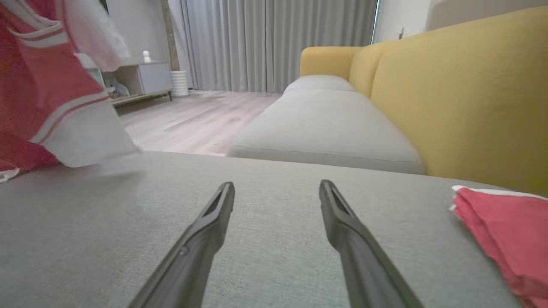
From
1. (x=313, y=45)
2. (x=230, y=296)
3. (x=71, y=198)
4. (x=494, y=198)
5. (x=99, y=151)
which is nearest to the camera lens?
(x=230, y=296)

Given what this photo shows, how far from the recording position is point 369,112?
86.9cm

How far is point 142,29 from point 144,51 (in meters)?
0.36

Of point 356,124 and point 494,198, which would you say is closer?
point 494,198

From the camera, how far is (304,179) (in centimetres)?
34.6

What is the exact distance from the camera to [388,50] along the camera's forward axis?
120.2 centimetres

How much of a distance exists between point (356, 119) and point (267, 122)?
0.32 metres

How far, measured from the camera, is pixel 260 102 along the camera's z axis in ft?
9.15

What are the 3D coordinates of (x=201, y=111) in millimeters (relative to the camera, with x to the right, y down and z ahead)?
(-824, -682, 2379)

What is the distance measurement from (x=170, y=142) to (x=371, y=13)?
3144 mm

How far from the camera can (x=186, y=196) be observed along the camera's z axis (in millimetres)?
297

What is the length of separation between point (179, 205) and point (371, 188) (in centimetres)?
28.5

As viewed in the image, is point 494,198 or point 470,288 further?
point 494,198

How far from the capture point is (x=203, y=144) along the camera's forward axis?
4.949 ft

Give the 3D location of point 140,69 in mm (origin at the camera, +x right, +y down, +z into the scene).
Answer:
(-1476, -1117, 2280)

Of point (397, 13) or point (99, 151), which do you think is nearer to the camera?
point (99, 151)

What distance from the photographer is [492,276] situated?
192mm

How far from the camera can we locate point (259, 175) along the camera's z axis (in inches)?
14.09

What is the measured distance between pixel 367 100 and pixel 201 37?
3316 mm

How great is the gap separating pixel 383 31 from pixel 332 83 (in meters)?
1.24

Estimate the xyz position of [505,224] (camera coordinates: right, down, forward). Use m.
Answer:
(0.235, 0.054, 0.203)

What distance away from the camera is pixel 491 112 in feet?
1.35

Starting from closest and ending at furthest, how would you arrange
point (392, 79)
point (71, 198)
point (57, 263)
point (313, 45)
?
1. point (57, 263)
2. point (71, 198)
3. point (392, 79)
4. point (313, 45)
